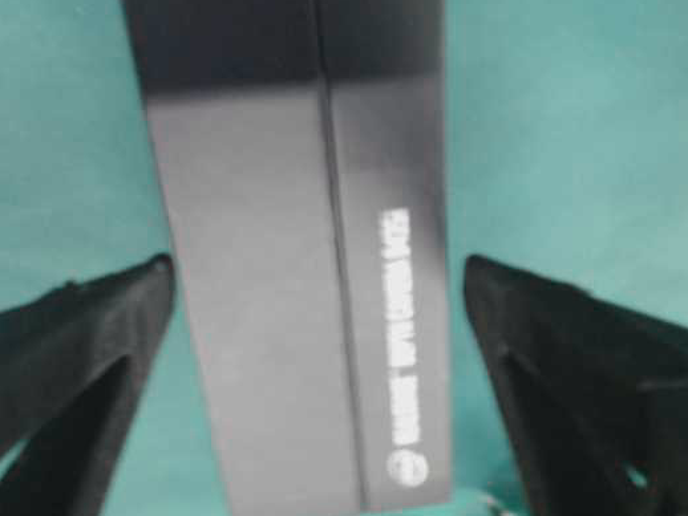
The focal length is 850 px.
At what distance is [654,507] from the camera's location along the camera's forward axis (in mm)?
90

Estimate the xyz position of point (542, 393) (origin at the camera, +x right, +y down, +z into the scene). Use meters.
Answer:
(0.032, 0.022, 0.137)

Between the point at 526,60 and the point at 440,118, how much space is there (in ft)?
0.314

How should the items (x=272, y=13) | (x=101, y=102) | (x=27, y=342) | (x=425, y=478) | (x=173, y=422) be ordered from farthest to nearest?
(x=173, y=422), (x=101, y=102), (x=425, y=478), (x=272, y=13), (x=27, y=342)

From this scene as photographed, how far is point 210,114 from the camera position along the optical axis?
0.474 ft

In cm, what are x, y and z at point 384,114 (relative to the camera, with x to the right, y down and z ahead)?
(0.7, -2.5, 15.0)

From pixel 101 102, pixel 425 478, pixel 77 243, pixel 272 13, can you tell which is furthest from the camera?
pixel 77 243

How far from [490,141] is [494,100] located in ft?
0.044

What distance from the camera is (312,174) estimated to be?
15.4 cm

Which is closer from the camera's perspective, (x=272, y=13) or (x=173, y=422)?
(x=272, y=13)

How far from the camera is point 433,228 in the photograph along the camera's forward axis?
0.537ft

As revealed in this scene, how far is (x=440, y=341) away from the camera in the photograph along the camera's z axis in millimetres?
179

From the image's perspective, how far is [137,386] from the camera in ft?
0.481

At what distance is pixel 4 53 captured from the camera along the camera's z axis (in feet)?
0.702

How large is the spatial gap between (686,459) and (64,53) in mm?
183

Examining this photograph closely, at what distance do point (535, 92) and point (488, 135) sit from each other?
1.8 centimetres

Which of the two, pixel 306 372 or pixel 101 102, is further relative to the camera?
pixel 101 102

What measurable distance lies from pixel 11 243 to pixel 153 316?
11.4 centimetres

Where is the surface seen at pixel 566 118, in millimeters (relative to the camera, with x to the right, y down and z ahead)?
(65, -41, 250)

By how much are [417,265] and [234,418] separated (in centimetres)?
5.2

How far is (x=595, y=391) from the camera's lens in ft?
0.328

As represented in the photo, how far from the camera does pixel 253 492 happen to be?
0.194 m

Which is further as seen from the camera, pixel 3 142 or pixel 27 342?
pixel 3 142
